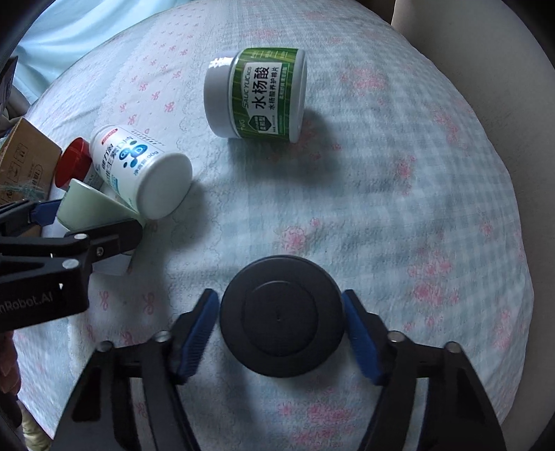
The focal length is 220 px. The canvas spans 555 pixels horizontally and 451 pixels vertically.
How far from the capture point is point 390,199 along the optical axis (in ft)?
0.44

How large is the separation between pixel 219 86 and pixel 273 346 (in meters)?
0.13

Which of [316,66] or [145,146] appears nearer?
[145,146]

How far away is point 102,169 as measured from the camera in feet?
0.38

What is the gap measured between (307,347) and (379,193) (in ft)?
0.35

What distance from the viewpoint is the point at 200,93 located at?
0.17 meters

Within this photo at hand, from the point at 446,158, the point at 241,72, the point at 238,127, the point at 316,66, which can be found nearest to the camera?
the point at 241,72

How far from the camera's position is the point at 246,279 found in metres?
0.09

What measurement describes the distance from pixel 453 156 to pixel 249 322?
21.3cm

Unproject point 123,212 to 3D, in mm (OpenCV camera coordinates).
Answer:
(-91, -9, 104)

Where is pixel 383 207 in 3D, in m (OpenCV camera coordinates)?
(0.071, -0.013, 0.132)

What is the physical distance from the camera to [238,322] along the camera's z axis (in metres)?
0.09

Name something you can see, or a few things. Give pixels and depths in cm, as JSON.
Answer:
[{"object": "black-lidded jar", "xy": [282, 316], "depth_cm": 8.3}]

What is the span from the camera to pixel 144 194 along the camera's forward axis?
0.353ft

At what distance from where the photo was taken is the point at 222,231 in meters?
0.14

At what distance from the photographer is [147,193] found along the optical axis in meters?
0.11

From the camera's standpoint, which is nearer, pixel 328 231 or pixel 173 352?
pixel 173 352

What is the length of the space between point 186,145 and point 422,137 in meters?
0.20
